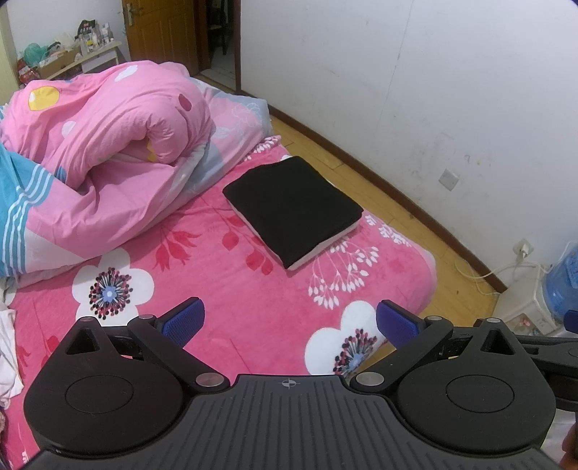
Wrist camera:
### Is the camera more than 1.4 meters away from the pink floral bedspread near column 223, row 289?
no

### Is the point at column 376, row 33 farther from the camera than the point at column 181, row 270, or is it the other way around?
the point at column 376, row 33

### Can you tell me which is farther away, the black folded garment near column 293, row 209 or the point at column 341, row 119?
the point at column 341, row 119

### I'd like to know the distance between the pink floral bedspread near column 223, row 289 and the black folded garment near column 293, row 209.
about 0.233 meters

